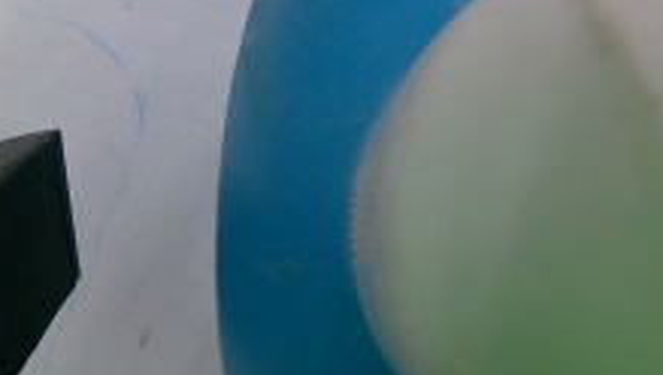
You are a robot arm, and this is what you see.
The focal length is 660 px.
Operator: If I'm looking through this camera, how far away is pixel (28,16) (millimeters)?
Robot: 213
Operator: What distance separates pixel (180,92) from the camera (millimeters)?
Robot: 216
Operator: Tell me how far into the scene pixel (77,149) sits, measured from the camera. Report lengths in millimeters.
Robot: 210
